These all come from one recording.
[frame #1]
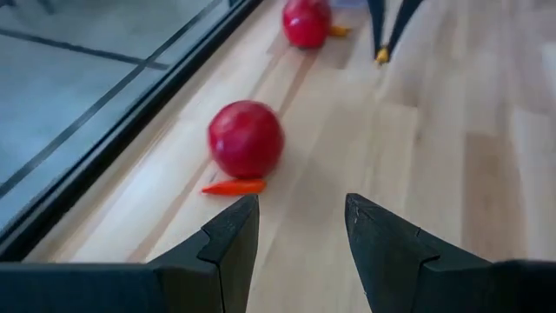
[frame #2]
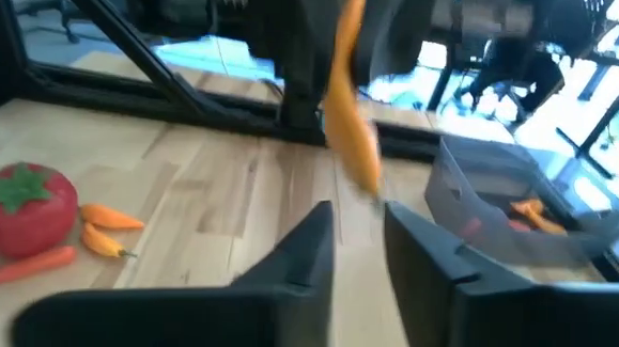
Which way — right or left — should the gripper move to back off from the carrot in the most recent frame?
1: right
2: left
1
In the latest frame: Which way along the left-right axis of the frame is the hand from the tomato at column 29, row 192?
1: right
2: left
1
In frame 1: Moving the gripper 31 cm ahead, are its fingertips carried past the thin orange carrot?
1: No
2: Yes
2
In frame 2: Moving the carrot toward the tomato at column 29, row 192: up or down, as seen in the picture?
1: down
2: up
2
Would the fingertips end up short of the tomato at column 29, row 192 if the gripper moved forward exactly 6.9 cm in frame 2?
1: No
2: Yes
2
